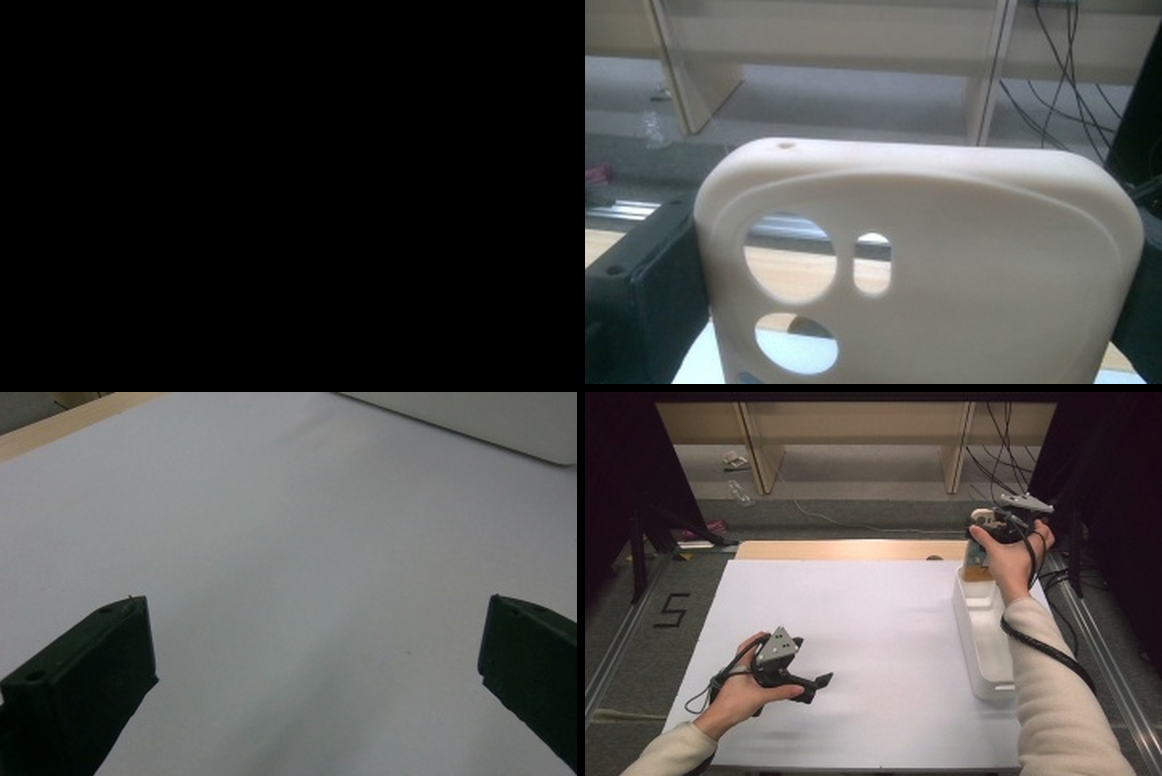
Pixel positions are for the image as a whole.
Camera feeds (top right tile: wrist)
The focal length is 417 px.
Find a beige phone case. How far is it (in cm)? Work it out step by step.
Pixel: (916, 273)
Opposite edges: (706, 273), (1134, 273)
Span in pixels = 1134 - 706 = 428 px
Actual span ~ 8.0 cm
Distance from the camera = focal length * actual span / span in pixels = 417 * 8.0 / 428 = 7.8 cm
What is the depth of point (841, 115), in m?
1.908
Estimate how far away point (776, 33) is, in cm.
147.3
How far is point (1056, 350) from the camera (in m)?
0.078
